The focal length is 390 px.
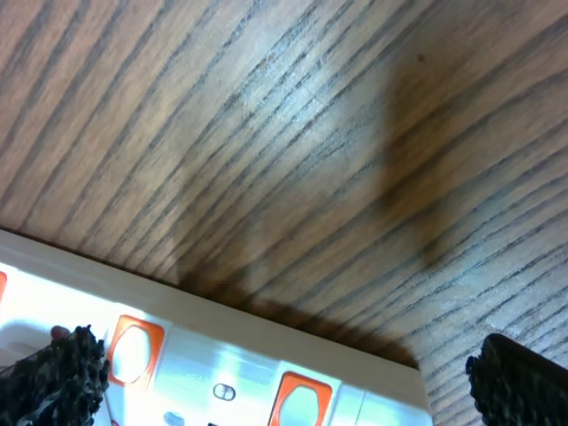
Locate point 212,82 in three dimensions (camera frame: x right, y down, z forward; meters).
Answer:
(-0.021, -0.038, 0.112)

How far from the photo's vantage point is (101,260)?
0.139 meters

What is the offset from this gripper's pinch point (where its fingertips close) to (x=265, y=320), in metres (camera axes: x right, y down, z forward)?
(-0.009, 0.002, 0.037)

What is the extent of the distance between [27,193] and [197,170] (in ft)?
0.211

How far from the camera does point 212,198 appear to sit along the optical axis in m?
0.123

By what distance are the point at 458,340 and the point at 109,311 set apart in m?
0.112

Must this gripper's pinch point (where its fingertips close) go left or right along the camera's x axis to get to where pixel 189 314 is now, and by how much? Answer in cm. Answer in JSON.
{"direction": "left", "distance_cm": 3.3}

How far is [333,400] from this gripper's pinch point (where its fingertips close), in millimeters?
32

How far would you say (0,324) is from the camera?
12.5cm

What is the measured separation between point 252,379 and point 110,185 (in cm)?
7.7

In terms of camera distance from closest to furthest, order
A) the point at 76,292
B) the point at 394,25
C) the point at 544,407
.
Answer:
1. the point at 544,407
2. the point at 394,25
3. the point at 76,292

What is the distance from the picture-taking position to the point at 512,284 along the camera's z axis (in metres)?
0.115

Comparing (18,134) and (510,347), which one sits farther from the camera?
(18,134)

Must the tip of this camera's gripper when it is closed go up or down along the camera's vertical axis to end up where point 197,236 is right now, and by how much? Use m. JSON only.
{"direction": "up", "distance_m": 0.027}

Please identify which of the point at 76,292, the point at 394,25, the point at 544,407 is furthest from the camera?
the point at 76,292

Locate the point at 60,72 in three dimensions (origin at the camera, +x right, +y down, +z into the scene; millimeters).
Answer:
(-69, -43, 119)

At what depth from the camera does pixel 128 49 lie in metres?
0.113

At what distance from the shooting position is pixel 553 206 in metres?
0.106

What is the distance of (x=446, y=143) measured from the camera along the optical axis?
0.346 ft

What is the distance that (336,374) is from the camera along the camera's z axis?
0.116 m

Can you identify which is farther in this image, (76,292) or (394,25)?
(76,292)

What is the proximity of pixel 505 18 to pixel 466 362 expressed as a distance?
0.104 m

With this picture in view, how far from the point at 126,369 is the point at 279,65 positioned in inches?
4.02

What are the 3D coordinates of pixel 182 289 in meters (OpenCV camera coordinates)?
(-0.036, 0.027, 0.136)

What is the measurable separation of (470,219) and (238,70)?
8.0cm

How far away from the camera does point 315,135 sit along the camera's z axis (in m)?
0.111

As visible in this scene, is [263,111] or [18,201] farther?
[18,201]
